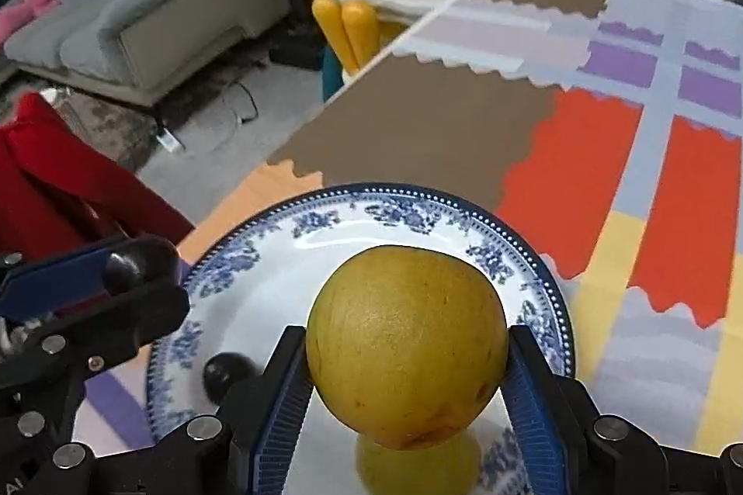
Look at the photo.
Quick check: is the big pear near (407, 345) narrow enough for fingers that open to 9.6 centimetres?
yes
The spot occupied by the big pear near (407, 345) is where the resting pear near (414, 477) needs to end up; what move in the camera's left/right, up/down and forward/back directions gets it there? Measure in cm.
left 0.3, then up 6.8, then back 5.5
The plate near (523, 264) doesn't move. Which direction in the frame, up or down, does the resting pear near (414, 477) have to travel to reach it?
up
